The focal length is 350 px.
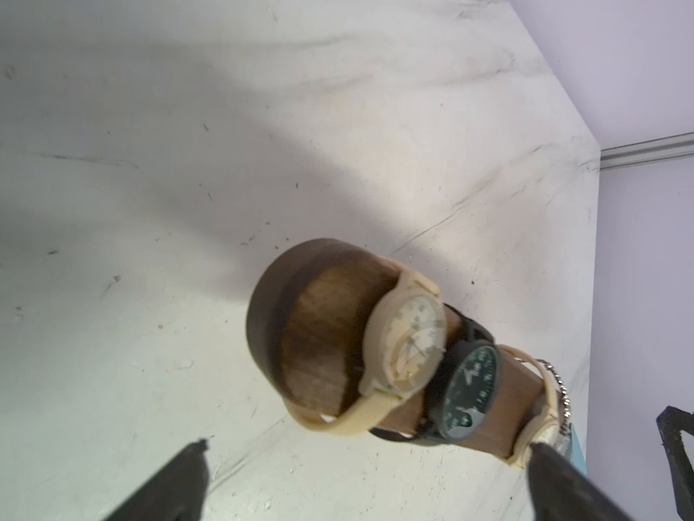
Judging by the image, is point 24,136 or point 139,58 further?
point 139,58

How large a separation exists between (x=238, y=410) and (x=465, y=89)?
0.962ft

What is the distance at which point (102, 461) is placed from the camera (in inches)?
5.31

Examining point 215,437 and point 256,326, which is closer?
point 256,326

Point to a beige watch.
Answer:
(402, 347)

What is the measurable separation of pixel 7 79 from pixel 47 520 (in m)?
0.138

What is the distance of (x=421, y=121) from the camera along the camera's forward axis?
0.855 feet

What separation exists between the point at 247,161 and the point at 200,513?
0.132 m

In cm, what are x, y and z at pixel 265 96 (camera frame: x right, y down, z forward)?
(-4.0, -7.7, 17.8)

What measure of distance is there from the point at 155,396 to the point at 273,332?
3.48 inches

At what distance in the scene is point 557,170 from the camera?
0.462 m

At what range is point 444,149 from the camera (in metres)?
0.280

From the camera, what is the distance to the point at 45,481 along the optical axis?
12.5 cm

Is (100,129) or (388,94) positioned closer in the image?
(100,129)

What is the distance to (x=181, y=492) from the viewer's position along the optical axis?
0.082 metres

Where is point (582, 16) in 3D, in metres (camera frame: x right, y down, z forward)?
(0.271, -0.262, 0.382)

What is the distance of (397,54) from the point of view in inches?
9.56

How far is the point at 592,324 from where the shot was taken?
64.4cm
